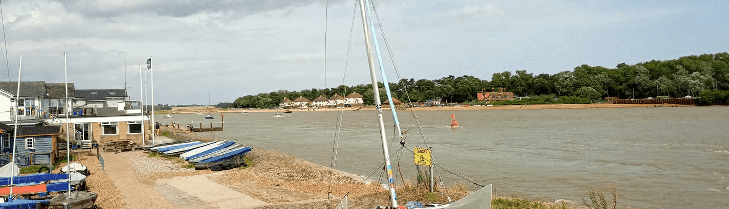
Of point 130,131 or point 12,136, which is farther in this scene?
point 130,131

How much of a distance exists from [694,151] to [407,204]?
98.3 feet

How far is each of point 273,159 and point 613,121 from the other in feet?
206

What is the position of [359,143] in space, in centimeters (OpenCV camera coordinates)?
(-43, 361, 4688)

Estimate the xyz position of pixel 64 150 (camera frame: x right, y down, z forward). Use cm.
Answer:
(-1711, 262, 2862)

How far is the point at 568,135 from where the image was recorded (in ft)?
164

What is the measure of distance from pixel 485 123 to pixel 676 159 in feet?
154

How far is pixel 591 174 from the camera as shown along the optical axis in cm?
2550

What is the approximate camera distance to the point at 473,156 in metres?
33.7

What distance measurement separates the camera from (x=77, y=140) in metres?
33.9

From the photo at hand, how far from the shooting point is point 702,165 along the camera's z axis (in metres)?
27.3

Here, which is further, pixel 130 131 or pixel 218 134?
pixel 218 134

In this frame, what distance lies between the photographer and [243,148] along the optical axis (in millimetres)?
27828

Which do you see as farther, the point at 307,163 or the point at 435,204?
the point at 307,163

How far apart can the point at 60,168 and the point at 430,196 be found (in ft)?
60.5

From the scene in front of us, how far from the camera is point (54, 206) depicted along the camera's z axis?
13.9 m

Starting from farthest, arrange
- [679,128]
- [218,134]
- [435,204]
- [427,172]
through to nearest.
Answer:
[218,134]
[679,128]
[427,172]
[435,204]

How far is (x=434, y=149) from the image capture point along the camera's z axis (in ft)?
128

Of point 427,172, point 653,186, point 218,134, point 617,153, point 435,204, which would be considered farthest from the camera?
point 218,134

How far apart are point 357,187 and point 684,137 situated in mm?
37672

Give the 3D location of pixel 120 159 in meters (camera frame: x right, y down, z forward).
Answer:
(-13.77, 3.11, 28.25)

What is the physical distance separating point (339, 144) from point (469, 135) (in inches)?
570

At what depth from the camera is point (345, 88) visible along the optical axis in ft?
48.0
